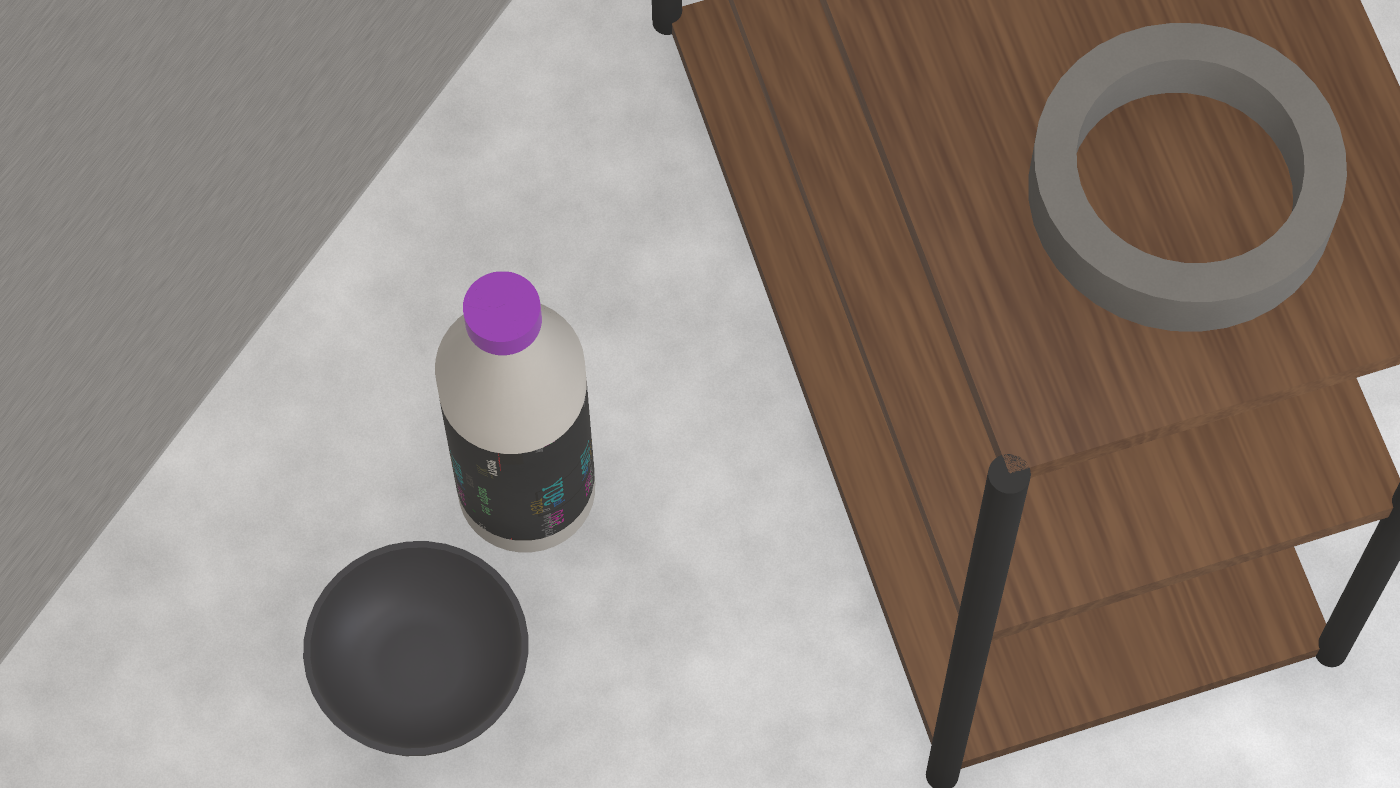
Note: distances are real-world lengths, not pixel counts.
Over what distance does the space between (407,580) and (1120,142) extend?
1.424ft

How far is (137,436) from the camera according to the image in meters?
2.224

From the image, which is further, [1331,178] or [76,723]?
[76,723]

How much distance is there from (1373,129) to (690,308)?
0.431 meters

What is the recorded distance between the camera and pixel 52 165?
7.549 feet

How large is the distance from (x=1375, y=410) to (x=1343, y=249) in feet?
1.210

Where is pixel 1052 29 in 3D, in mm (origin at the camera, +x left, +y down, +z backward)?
(-122, -127, -1178)

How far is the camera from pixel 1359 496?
129.2 cm

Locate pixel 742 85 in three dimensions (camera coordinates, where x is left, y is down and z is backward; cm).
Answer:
(-1.9, -14.1, -155.2)

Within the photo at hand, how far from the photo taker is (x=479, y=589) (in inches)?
57.14

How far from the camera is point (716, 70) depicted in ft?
5.102

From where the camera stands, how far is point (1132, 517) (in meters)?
1.289

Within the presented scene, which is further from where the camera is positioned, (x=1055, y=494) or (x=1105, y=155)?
(x=1055, y=494)

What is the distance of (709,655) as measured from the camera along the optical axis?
1.457 meters

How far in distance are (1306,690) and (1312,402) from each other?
191mm

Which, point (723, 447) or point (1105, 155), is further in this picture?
point (723, 447)

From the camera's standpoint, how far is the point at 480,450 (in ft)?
4.501

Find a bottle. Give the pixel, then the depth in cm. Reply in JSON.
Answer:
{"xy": [516, 416], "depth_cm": 134.4}
